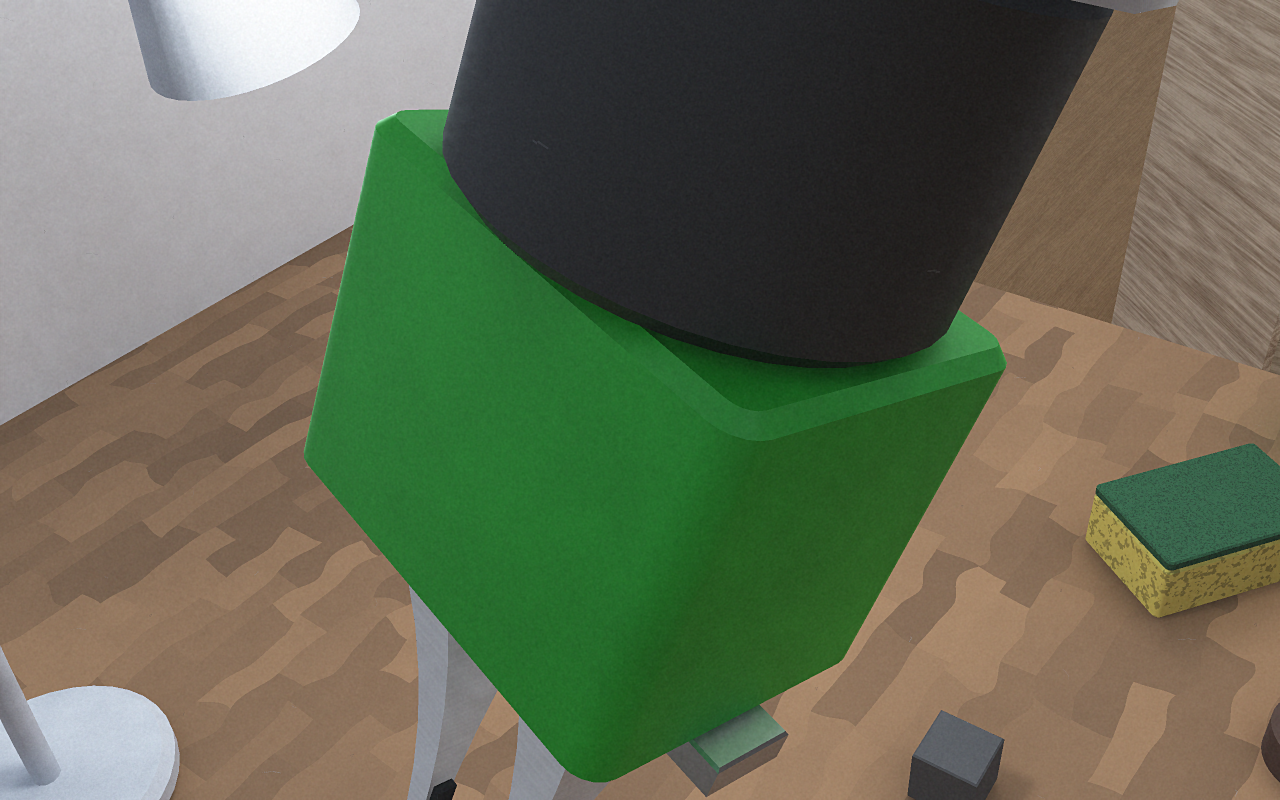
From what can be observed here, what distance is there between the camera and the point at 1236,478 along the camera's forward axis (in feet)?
2.239

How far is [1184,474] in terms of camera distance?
687mm

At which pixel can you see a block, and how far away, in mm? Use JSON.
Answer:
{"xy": [955, 761], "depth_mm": 561}

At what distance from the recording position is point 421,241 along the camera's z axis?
0.545ft

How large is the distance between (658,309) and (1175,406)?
741mm

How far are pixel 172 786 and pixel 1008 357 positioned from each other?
570mm

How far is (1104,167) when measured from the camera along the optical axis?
2.925 m

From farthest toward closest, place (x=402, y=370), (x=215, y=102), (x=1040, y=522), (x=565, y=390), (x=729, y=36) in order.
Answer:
(x=215, y=102) > (x=1040, y=522) > (x=402, y=370) > (x=565, y=390) > (x=729, y=36)

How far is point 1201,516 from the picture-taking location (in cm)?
66.1

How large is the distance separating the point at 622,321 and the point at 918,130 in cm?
3.9

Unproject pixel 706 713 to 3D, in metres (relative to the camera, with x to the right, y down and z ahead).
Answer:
(0.009, 0.043, 0.173)

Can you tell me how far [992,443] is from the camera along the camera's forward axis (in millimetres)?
780

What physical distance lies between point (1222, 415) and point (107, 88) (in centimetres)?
74.2

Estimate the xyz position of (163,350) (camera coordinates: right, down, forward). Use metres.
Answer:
(-0.341, -0.035, 0.911)

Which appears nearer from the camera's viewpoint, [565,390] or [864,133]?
[864,133]

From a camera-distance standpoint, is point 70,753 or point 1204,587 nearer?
point 70,753

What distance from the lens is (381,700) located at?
0.644 metres

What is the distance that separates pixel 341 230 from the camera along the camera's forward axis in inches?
40.79
